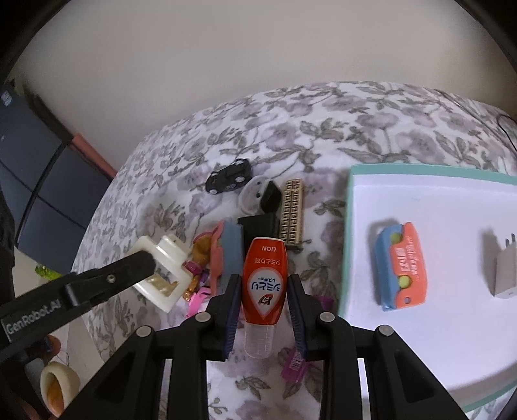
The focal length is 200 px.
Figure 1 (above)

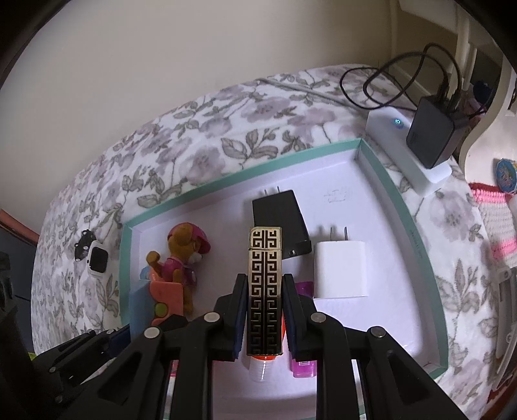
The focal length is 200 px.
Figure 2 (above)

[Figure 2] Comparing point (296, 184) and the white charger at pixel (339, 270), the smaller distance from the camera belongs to the white charger at pixel (339, 270).
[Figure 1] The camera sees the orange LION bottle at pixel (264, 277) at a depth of 11.0 centimetres.
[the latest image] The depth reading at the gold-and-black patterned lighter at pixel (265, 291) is 10.8 centimetres.
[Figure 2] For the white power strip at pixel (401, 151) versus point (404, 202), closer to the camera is point (404, 202).
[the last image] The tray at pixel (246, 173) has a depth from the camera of 18.5 centimetres.
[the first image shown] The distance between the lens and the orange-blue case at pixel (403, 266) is 12.1 centimetres.
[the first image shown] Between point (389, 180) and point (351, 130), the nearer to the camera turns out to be point (389, 180).
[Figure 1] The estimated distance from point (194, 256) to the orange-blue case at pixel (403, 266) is 19.2 centimetres.
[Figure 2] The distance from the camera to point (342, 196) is 17.7 centimetres.
